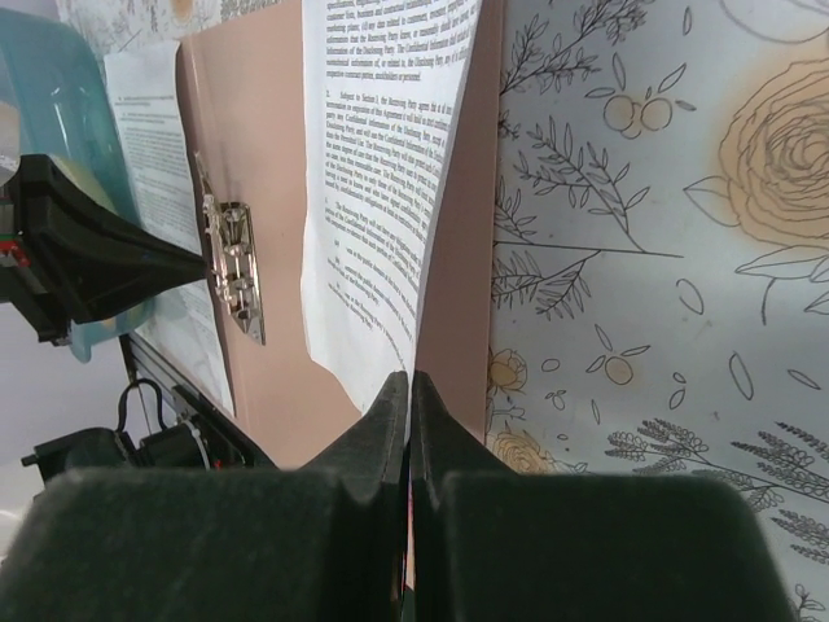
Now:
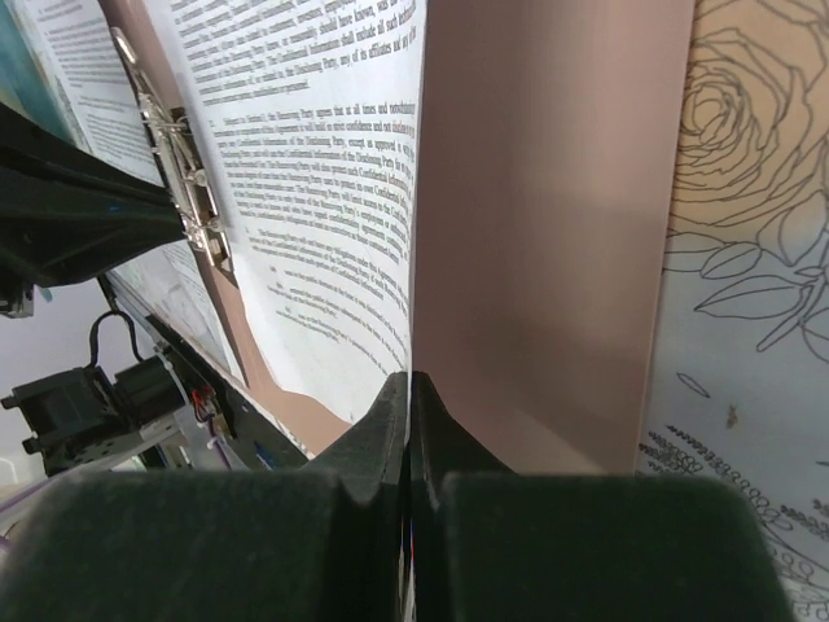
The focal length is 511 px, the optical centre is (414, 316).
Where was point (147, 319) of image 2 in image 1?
[174, 389]
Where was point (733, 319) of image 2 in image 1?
out of view
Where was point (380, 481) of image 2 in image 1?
on the gripper
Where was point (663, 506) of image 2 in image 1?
on the gripper
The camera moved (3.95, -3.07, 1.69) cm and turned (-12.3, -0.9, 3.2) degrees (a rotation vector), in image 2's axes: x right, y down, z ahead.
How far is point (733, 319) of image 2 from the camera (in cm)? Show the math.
Match in image 1: out of view, so can't triangulate
Depth by eye: about 9.3 cm
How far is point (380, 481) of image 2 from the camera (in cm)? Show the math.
Match in image 1: it moves with the camera, so can't triangulate
Depth by eye: about 7.1 cm
